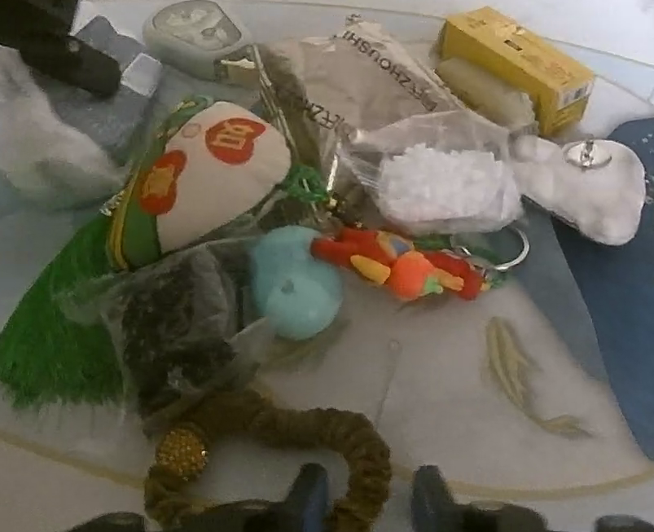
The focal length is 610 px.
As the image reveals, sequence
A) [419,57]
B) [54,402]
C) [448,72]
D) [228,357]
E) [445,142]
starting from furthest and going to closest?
[419,57] → [448,72] → [445,142] → [54,402] → [228,357]

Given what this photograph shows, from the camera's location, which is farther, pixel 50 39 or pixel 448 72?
pixel 448 72

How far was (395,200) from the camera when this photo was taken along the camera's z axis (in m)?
0.21

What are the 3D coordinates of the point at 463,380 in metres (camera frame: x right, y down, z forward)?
(0.044, 0.037, 0.192)

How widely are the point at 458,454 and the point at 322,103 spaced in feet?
0.44

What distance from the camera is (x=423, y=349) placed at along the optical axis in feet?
0.66

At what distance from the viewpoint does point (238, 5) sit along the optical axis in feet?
1.19

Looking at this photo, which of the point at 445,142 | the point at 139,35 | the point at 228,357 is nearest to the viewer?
the point at 228,357

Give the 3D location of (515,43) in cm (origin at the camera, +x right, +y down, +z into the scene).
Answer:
(8.7, -10.8, 26.6)

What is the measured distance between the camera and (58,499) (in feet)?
0.56

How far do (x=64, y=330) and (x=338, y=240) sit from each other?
103 mm

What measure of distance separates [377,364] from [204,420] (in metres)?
0.06

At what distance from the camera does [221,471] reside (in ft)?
0.57

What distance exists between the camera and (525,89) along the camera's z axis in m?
0.26

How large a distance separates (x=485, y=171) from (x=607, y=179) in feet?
0.17

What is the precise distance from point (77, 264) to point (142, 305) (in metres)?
0.06

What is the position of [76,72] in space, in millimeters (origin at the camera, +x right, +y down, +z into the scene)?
(-98, -77, 215)

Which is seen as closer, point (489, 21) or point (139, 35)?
point (489, 21)

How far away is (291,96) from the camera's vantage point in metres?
0.23

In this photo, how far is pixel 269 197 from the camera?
0.669ft

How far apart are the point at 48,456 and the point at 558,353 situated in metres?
0.18

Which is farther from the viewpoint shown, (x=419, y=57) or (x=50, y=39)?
(x=419, y=57)

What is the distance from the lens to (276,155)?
8.06 inches
